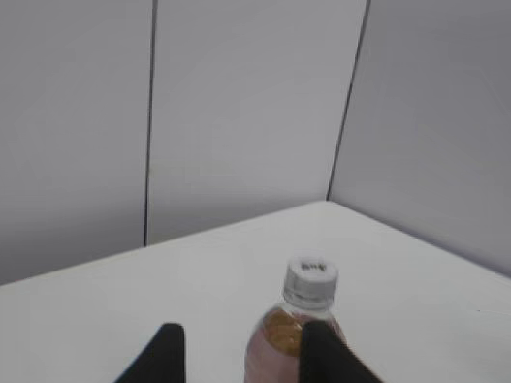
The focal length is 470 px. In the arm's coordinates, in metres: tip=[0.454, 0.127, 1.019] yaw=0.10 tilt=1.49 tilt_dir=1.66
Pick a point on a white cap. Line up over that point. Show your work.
White cap: at (310, 283)
Spot straight below the gripper: below the image
Gap right in the image: about 0.044 m
Gap up in the image: about 0.109 m
Image right, in the arm's axes = (cos(yaw), sin(yaw)) = (cos(0.10), sin(0.10)) = (0.995, 0.100)
Image up, in the arm's axes = (-sin(yaw), cos(yaw)) = (-0.100, 0.995)
Move = gap right * image right + gap up * image up = 0.044 * (0.995, 0.100) + 0.109 * (-0.100, 0.995) = (0.033, 0.113) m
Goal = tip + move = (0.454, 0.127) + (0.033, 0.113) = (0.487, 0.240) m
Distance to move = sqrt(0.033^2 + 0.113^2) = 0.118 m
Lined up before moving (within 0.02 m)? 0.118 >= 0.02, so no
